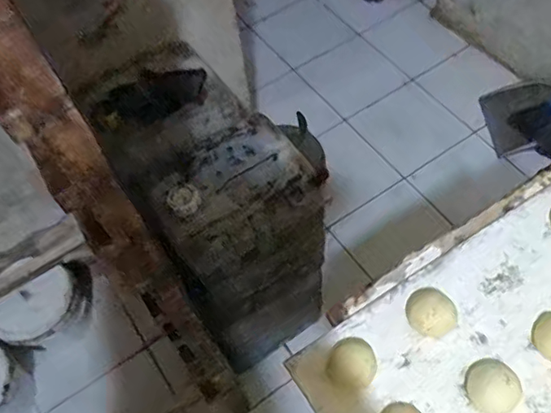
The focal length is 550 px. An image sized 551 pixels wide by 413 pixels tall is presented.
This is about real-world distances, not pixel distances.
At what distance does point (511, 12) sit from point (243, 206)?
143.2cm

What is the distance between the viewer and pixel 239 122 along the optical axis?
1.11m

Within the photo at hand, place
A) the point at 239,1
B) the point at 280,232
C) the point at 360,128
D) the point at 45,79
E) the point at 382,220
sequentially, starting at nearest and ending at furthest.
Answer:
1. the point at 45,79
2. the point at 280,232
3. the point at 382,220
4. the point at 360,128
5. the point at 239,1

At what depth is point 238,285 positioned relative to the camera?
1051 mm

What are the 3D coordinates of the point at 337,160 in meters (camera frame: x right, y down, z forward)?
(0.209, -0.155, 1.844)

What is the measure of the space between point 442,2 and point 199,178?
1553mm

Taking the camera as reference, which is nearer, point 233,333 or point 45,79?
point 45,79

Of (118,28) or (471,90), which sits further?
(471,90)

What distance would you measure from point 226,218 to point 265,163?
0.14 meters

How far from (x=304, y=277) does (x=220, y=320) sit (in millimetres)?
220

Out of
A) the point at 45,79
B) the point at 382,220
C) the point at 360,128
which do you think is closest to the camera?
the point at 45,79

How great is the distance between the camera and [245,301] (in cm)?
111.3

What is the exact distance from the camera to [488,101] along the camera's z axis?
1904mm

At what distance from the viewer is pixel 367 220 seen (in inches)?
66.92

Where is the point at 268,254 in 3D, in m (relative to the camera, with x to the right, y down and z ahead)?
(-0.014, 0.092, 1.039)

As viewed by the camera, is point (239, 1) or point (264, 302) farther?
point (239, 1)

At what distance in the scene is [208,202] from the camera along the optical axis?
99.5cm

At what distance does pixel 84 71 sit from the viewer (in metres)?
1.14

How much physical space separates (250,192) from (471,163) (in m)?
1.04

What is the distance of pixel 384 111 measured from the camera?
196.9 cm

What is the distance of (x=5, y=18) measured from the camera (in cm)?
35.5

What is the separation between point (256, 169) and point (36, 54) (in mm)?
665

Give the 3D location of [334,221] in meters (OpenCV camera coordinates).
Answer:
(0.182, 0.047, 1.696)
